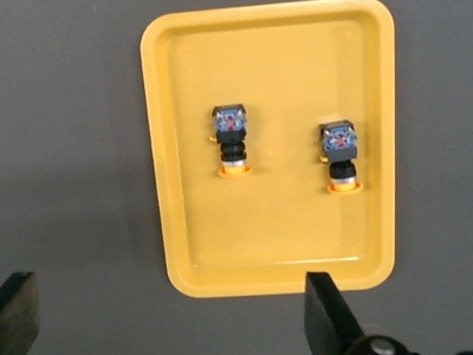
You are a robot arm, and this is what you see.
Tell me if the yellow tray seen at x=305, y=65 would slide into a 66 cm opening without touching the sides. yes
